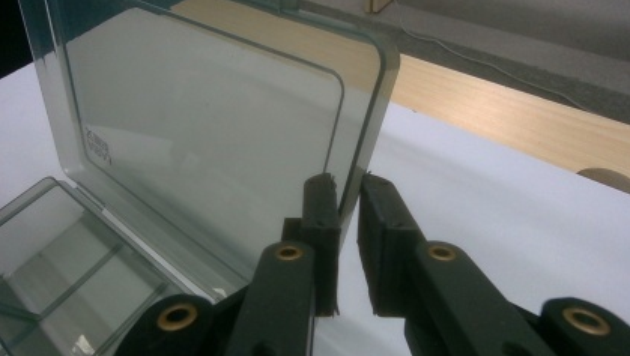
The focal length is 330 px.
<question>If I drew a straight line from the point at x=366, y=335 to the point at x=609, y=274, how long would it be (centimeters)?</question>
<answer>14.5 cm or so.</answer>
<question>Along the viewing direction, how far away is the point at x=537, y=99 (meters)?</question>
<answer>It's 0.300 m away.</answer>
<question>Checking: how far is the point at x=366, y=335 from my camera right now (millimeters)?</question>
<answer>It's 178 mm away.</answer>
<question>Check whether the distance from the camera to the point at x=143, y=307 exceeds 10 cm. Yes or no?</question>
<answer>yes</answer>
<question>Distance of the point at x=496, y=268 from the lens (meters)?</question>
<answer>That's 0.194 m.</answer>
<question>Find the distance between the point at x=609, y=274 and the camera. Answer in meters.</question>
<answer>Roughly 0.187 m from the viewpoint.</answer>
